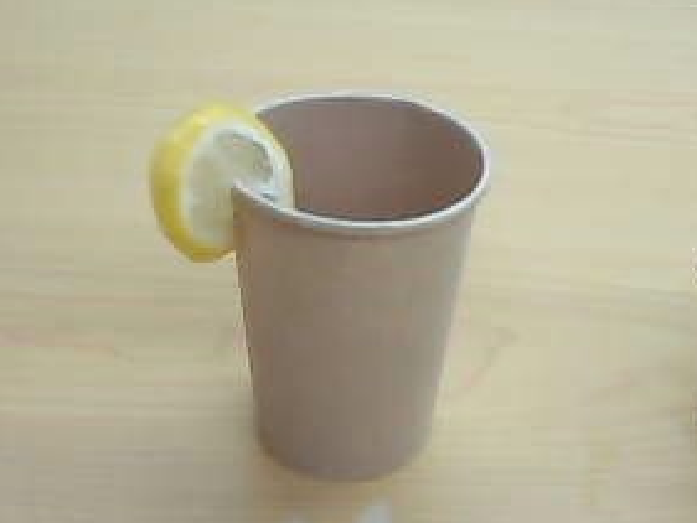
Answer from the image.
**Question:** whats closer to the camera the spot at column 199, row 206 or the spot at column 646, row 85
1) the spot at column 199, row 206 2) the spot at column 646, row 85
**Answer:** 1

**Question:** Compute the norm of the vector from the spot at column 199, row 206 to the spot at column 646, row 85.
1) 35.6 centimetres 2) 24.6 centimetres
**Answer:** 1

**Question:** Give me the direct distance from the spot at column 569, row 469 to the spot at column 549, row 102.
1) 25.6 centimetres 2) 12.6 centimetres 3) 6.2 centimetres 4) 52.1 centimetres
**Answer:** 1

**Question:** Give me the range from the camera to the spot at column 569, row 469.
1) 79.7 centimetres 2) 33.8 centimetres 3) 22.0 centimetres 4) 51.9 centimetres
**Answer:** 2

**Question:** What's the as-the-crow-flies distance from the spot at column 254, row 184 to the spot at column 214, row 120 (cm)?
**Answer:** 1.9 centimetres

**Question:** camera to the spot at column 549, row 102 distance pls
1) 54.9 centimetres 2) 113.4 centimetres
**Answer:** 1

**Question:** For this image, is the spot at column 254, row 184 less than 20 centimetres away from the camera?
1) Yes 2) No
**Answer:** 2

